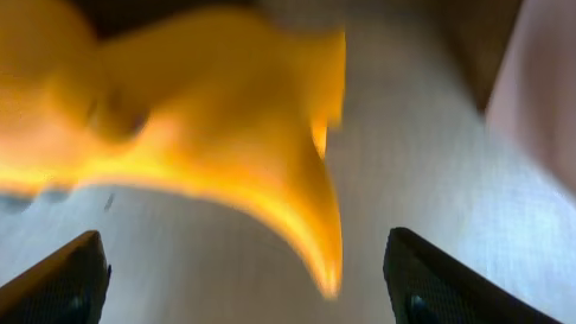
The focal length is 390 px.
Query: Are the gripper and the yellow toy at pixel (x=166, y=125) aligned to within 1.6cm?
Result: No
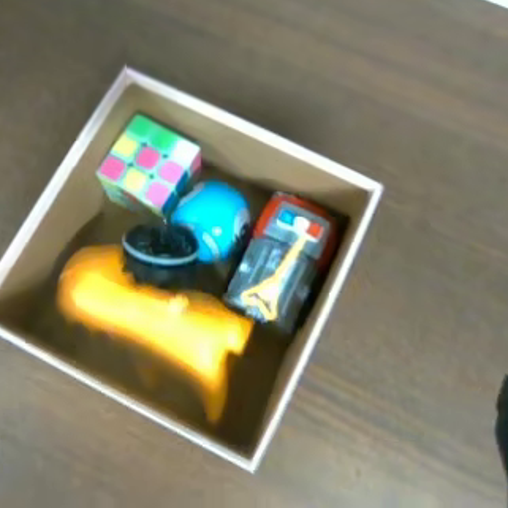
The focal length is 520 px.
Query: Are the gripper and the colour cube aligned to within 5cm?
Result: No
